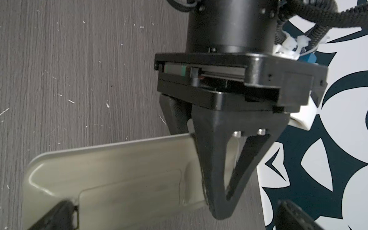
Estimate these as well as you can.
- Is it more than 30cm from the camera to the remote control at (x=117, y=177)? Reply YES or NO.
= NO
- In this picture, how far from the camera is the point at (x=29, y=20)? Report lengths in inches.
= 11.4
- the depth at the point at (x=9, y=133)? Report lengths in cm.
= 26.2
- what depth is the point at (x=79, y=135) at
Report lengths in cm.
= 31.9
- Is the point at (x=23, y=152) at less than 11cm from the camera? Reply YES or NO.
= NO
